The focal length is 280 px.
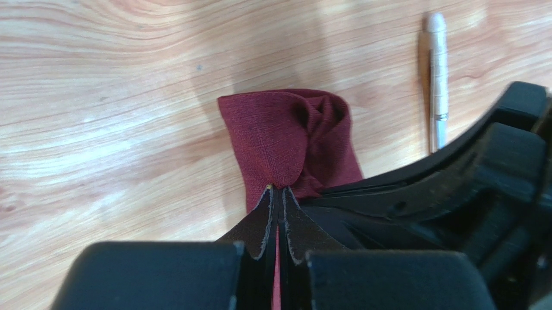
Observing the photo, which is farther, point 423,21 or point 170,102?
point 423,21

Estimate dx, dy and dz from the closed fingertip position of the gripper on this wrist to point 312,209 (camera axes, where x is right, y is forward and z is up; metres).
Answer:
(0.018, 0.001, -0.009)

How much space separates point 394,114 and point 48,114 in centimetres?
22.0

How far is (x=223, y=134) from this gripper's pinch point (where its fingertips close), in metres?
0.055

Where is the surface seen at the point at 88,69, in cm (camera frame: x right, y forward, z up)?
(-9.9, 14.3, 4.6)

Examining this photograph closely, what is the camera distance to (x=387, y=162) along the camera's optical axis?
22.7 cm

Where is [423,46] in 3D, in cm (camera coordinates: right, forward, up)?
(10.6, 20.4, 8.2)

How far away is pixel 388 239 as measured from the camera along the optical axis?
0.113 m

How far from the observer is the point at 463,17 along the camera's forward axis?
0.212m

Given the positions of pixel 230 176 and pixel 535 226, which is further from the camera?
pixel 230 176

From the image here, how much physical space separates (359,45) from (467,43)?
10.1 centimetres

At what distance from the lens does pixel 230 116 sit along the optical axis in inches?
5.70

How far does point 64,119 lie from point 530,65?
0.361 meters

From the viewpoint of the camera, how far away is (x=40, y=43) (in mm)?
134

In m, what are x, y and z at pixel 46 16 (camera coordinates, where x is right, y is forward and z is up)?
(-0.111, 0.132, 0.067)

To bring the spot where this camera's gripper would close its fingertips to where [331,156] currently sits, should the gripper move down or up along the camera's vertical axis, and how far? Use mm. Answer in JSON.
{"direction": "up", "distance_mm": 19}

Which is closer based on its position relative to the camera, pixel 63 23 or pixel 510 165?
pixel 510 165

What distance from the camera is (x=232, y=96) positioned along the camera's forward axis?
5.61 inches

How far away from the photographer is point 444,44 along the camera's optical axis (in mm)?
200

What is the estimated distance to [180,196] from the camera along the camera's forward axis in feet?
0.584

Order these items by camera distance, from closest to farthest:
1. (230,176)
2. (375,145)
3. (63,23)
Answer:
(63,23)
(230,176)
(375,145)

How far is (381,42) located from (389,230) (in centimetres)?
14.1

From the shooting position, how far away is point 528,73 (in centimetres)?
25.3

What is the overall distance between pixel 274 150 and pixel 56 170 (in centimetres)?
11.9

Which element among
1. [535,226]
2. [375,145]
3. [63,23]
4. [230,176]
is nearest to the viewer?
[535,226]

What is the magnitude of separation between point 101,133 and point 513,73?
32.6 centimetres

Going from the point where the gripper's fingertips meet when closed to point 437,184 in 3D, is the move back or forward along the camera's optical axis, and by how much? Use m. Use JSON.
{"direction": "back", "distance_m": 0.055}
